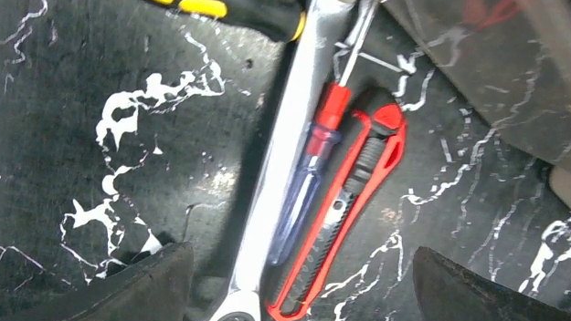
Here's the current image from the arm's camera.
the screwdriver near (242, 5) sideways correction: 2.5 centimeters to the left
the red utility knife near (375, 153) sideways correction: 3.9 centimeters to the right
the red utility knife forward offset from fingertips along the approach axis: 7.6 centimeters
